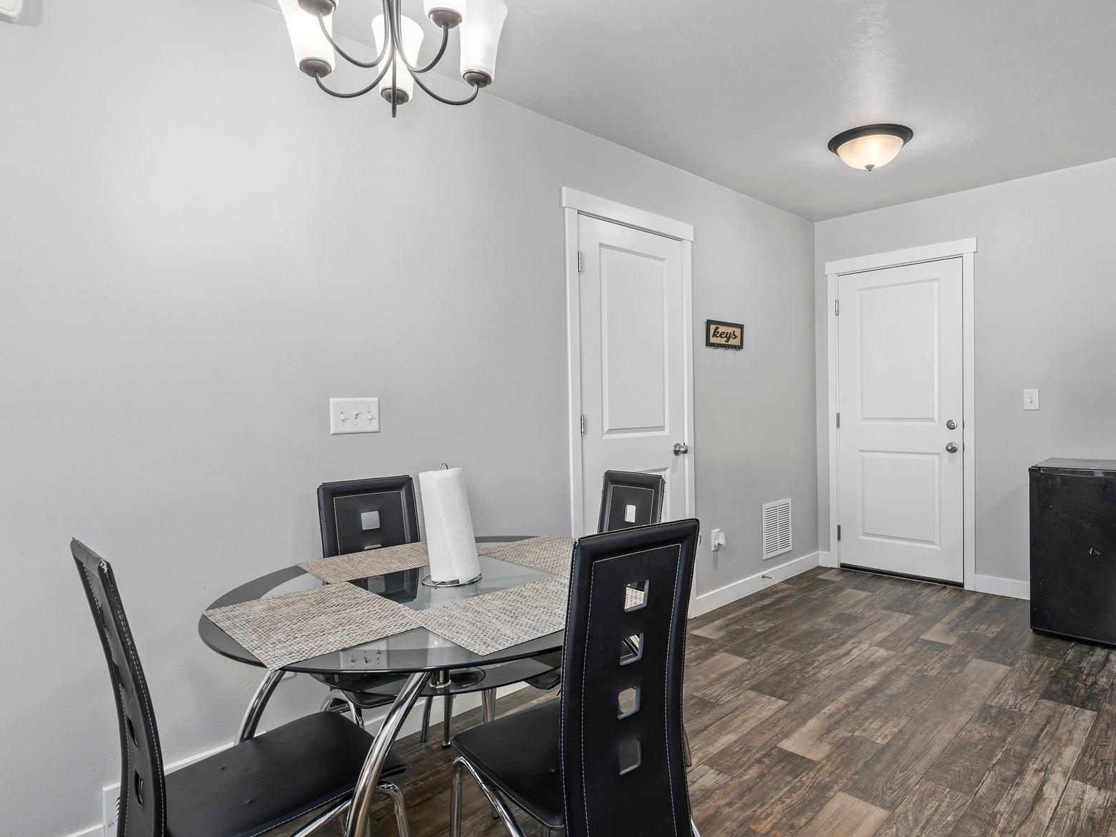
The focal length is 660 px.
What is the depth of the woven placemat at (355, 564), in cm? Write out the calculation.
Endpoints: (302, 569), (427, 548)
True span ≈ 36.4 cm
Span in the image = √((427 − 302)² + (569 − 548)²) = 127 px
Depth = focal length × true span / span in the image = 660 × 36.4 / 127 = 189.2 cm
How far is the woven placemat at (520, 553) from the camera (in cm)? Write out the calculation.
Endpoints: (479, 549), (569, 573)
True span ≈ 28.4 cm
Span in the image = √((569 − 479)² + (573 − 549)²) = 93 px
Depth = focal length × true span / span in the image = 660 × 28.4 / 93 = 201.5 cm
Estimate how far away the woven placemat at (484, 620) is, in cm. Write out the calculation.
Endpoints: (420, 624), (568, 585)
True span ≈ 32.7 cm
Span in the image = √((568 − 420)² + (624 − 585)²) = 153 px
Depth = focal length × true span / span in the image = 660 × 32.7 / 153 = 141.1 cm
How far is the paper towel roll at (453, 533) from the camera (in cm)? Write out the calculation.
Endpoints: (442, 467), (456, 583)
True span ≈ 29.2 cm
Span in the image = √((456 − 442)² + (583 − 467)²) = 117 px
Depth = focal length × true span / span in the image = 660 × 29.2 / 117 = 164.7 cm
